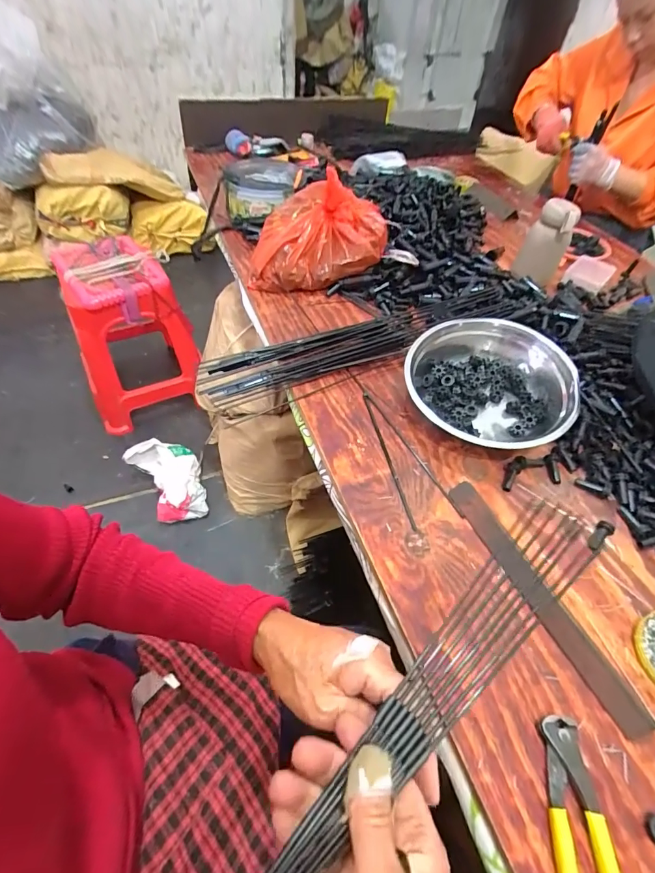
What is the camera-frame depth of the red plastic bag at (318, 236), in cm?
74.6
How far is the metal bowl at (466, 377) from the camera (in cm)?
56.3
